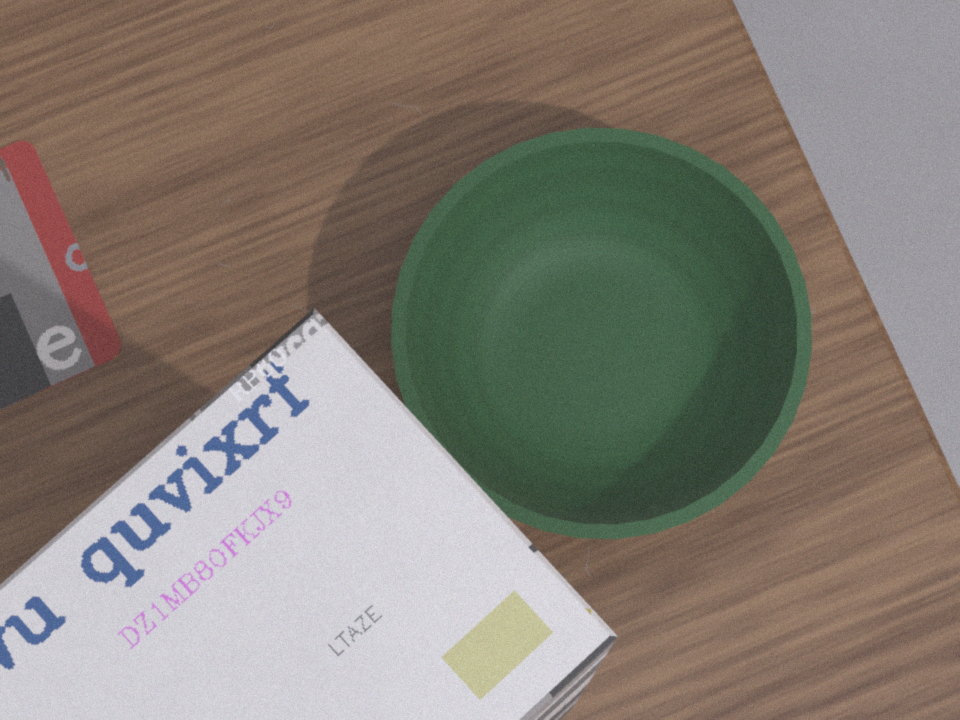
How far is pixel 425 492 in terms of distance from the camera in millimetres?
330

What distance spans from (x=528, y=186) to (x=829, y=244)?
2.74 inches

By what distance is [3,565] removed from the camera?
1.682 ft

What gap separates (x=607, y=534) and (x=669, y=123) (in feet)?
0.331

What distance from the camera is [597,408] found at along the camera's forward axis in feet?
1.689

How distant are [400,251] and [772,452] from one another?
0.096m

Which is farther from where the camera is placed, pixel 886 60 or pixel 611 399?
pixel 886 60

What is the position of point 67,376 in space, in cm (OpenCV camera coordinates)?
(-9.0, 0.4, 52.0)

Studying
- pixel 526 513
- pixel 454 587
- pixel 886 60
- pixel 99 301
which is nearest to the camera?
pixel 454 587

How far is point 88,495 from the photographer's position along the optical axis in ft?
1.691

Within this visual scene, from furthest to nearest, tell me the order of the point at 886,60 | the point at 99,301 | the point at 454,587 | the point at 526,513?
the point at 886,60 → the point at 99,301 → the point at 526,513 → the point at 454,587

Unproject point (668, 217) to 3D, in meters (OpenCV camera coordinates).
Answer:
(0.040, -0.031, 0.514)

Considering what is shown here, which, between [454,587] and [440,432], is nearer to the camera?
[454,587]

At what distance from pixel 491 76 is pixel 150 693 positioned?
0.240 m

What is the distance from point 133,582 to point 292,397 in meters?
0.033

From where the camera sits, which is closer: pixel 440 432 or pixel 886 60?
pixel 440 432

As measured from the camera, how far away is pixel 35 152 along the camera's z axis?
0.530m

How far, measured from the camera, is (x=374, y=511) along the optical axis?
330 mm

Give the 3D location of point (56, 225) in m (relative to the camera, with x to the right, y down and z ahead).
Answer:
(-0.093, -0.030, 0.526)

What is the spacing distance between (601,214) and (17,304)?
0.129 m

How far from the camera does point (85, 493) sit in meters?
0.516

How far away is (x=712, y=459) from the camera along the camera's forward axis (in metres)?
0.501

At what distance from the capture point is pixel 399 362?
0.491 meters
